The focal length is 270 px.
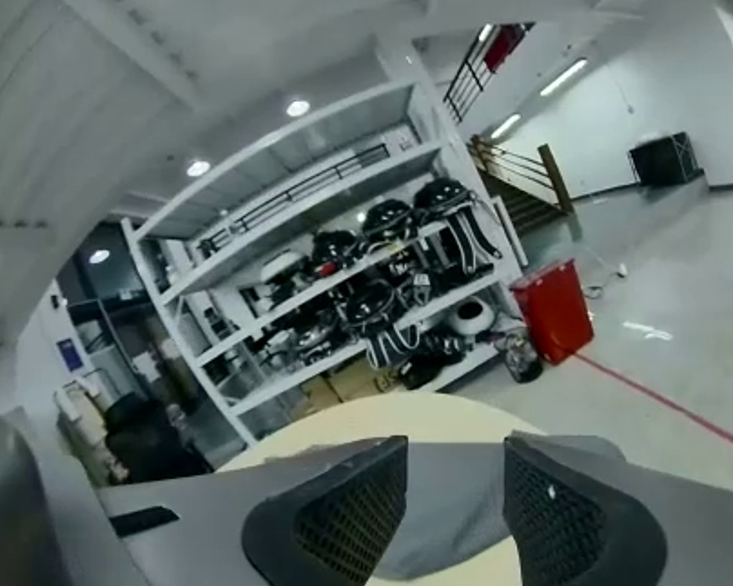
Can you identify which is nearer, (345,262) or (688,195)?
(345,262)

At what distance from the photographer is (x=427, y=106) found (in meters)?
1.43

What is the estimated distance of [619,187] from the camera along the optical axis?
10.488 ft

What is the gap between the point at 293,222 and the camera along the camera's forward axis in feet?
5.15

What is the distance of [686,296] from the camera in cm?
92.1

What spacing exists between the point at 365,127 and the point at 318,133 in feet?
1.24

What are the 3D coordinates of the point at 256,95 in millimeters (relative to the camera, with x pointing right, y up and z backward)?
(-965, 1567, -2021)

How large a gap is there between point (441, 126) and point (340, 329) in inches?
52.48

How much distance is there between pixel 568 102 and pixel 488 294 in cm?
431.9

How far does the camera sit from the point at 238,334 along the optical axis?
1557mm

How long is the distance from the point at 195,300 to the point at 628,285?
788.4cm

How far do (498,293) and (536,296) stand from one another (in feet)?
2.48

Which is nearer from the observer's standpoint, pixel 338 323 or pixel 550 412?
pixel 550 412

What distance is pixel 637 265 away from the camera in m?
1.51

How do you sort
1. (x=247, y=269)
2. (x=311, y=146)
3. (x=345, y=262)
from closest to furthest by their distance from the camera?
(x=345, y=262) < (x=311, y=146) < (x=247, y=269)

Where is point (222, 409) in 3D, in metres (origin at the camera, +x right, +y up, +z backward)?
(-0.899, -0.670, -1.582)

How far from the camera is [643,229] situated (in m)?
1.93

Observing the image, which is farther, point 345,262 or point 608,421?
point 345,262

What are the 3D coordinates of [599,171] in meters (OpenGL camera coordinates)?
(3.879, 2.276, -3.448)

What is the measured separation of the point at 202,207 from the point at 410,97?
145.2 cm

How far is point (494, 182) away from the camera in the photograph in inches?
182.96

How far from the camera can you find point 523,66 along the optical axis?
317.7cm

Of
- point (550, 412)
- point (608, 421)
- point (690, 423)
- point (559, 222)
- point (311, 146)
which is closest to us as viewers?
point (690, 423)
